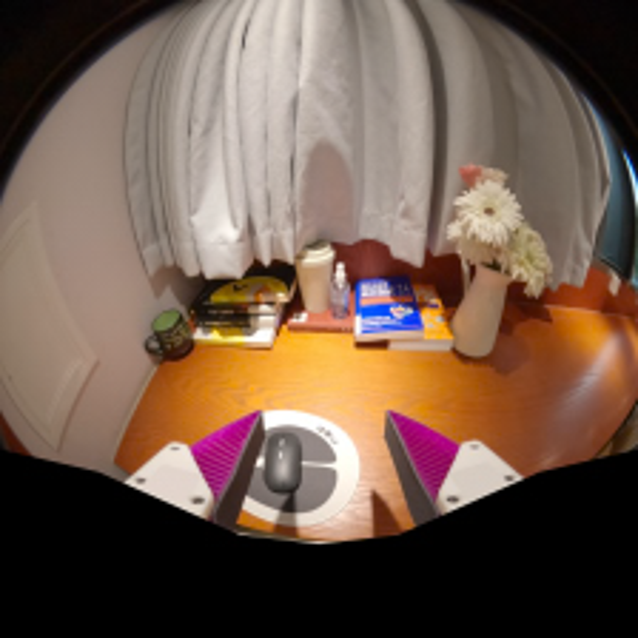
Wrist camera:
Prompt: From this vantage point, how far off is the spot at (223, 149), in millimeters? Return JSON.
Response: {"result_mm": 327}

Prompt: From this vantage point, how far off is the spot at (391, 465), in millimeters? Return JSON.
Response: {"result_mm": 336}

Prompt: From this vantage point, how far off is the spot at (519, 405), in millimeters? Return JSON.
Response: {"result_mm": 366}

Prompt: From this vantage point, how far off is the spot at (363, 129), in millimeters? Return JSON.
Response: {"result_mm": 415}

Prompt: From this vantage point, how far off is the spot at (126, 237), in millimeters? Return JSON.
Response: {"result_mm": 395}

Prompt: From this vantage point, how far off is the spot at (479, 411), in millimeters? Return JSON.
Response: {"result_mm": 383}

